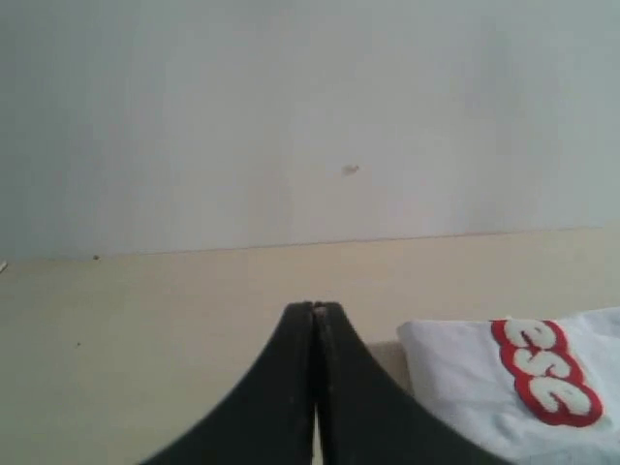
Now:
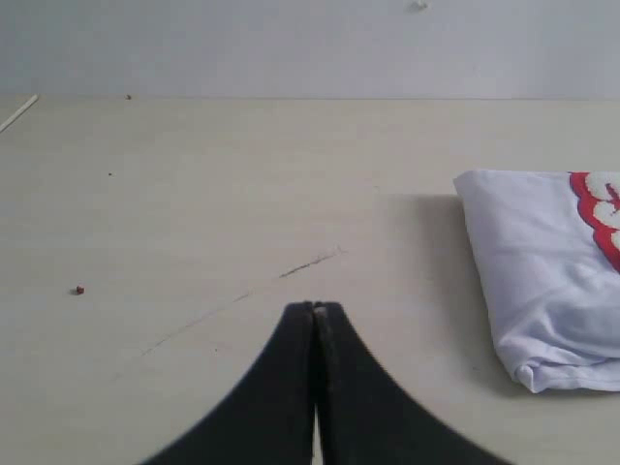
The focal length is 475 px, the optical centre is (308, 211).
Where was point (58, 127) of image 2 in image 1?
[28, 294]
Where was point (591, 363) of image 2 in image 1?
out of view
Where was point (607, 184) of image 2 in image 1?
[522, 332]
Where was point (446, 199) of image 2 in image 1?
[390, 345]
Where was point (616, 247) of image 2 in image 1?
[534, 394]
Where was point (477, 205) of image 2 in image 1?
[417, 357]
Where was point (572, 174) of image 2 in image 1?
[493, 323]
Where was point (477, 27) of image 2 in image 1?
[404, 184]
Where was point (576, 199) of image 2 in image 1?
[498, 347]
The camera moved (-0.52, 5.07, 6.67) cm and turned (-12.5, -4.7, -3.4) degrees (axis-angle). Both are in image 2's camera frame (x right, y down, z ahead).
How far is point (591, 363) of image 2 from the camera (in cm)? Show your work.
Same point in image 1: out of view, so can't triangulate
Depth ≈ 30.1 cm
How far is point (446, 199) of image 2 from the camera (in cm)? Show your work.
Same point in image 1: (390, 345)
Lens distortion: small
With the camera's turn undone = (390, 345) rotated by (12.5, 4.7, 3.4) degrees = (422, 245)
Shift in y = 245 − 199 = 46 px
Pixels from centre = 245 − 211 = 34 px
Depth = (focal length × move down − pixels from centre × move ahead) / shift = (475 × 5.07 − 34 × 6.67) / 46 = (2408.25 − 226.78) / 46 = 2181.47 / 46 = 47.4 cm
